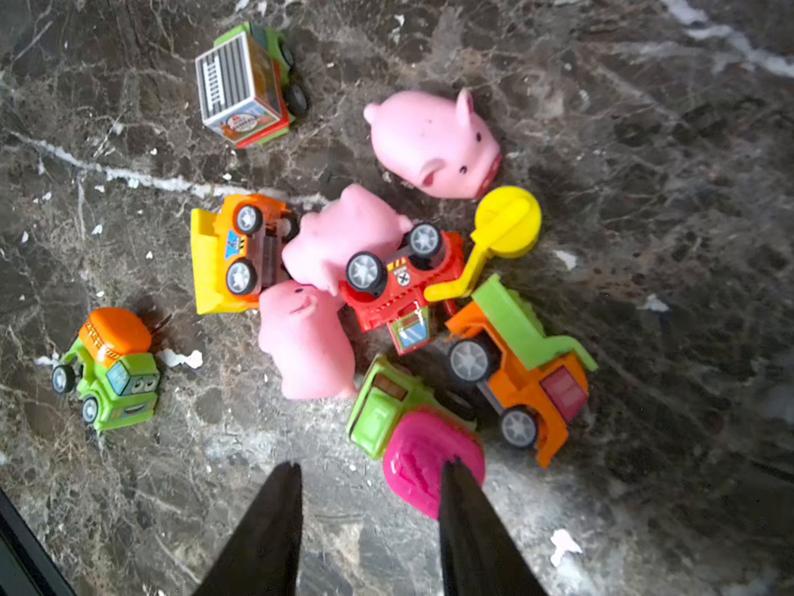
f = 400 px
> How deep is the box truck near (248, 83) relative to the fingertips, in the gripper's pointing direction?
Around 10.0cm
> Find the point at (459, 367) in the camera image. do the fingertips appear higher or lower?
Lower
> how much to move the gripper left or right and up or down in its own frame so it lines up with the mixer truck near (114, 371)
11.6cm left; 4.2cm down
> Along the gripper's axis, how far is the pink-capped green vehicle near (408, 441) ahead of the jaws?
Around 2.2cm
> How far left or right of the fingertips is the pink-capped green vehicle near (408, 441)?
1.3cm right
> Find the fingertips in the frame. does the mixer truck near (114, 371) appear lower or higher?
Higher
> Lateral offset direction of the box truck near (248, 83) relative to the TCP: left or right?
Left
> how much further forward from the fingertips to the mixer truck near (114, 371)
Around 7.8cm
